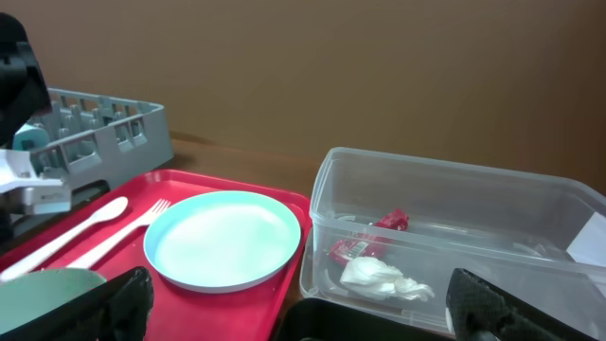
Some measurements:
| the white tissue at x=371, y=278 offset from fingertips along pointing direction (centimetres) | 15.3 |
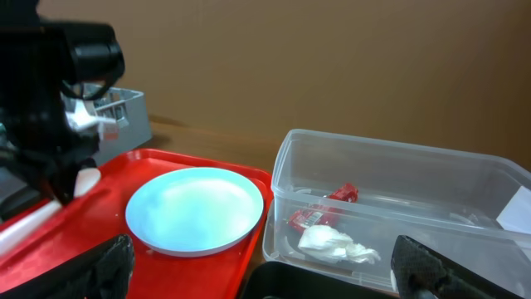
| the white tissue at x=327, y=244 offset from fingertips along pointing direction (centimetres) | 15.3 |
